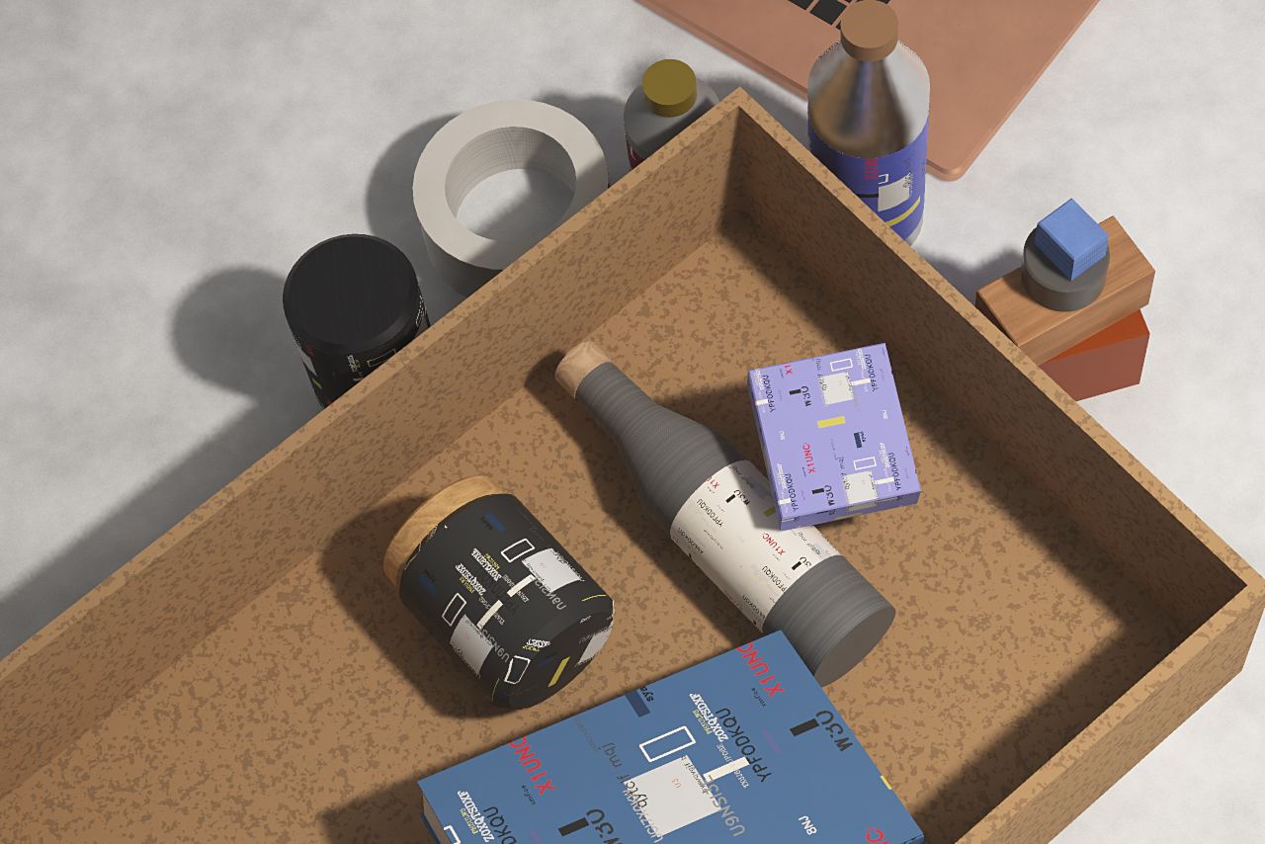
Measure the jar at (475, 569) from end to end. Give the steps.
Physical span: about 12.5 cm
Opposite edges: (418, 507), (575, 676)
Span in the image = sqrt((575 - 418)^2 + (676 - 507)^2) = 231 px
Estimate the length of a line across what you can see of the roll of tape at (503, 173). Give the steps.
Physical span: about 11.4 cm
Opposite edges: (423, 236), (575, 118)
Span in the image = sqrt((575 - 423)^2 + (236 - 118)^2) = 192 px
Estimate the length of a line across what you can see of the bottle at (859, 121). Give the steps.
Physical span: about 6.4 cm
Opposite edges: (808, 119), (927, 124)
Span in the image = sqrt((927 - 808)^2 + (124 - 119)^2) = 119 px
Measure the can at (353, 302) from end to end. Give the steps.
Physical span: about 7.6 cm
Opposite edges: (329, 239), (378, 366)
Span in the image = sqrt((378 - 329)^2 + (366 - 239)^2) = 136 px
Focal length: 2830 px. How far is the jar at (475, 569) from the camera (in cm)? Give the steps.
Distance from the camera = focal length * physical span / span in the image = 2830 * 12.5 / 231 = 153.1 cm
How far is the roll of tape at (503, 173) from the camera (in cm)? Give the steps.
Distance from the camera = focal length * physical span / span in the image = 2830 * 11.4 / 192 = 168.0 cm
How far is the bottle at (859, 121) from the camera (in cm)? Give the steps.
Distance from the camera = focal length * physical span / span in the image = 2830 * 6.4 / 119 = 152.2 cm
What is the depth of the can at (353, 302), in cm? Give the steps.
Distance from the camera = focal length * physical span / span in the image = 2830 * 7.6 / 136 = 158.1 cm
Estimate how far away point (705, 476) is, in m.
1.52
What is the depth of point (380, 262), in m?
1.53
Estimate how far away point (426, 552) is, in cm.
148.9
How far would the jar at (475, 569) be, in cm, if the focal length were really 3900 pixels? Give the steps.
Distance from the camera = focal length * physical span / span in the image = 3900 * 12.5 / 231 = 211.0 cm
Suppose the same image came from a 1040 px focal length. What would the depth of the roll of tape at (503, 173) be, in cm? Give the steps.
Distance from the camera = focal length * physical span / span in the image = 1040 * 11.4 / 192 = 61.8 cm
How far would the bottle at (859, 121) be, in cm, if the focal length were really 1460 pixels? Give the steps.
Distance from the camera = focal length * physical span / span in the image = 1460 * 6.4 / 119 = 78.5 cm
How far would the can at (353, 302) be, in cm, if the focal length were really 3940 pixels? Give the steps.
Distance from the camera = focal length * physical span / span in the image = 3940 * 7.6 / 136 = 220.2 cm
